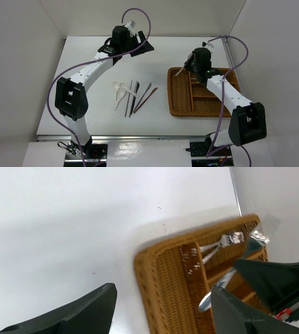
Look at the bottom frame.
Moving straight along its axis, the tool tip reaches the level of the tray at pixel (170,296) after 14.9 cm.
